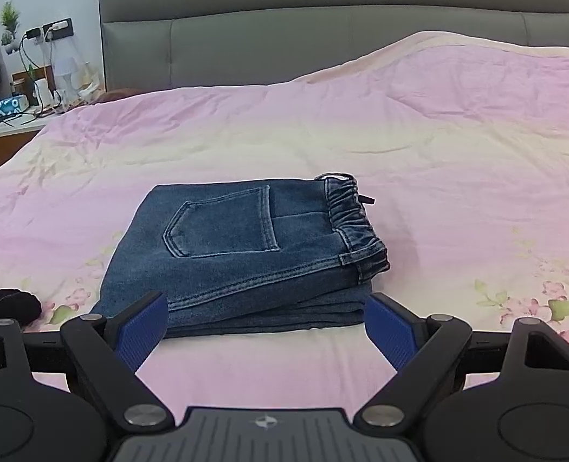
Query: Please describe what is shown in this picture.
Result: A folded pair of dark blue denim trousers or shorts lies on a bed with a pink and pale yellow floral cover and a grey headboard, with a black two-fingered gripper in the foreground.
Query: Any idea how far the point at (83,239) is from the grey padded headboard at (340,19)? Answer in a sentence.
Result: It's about 41.9 inches.
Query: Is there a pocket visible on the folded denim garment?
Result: Yes, a pocket is visible.
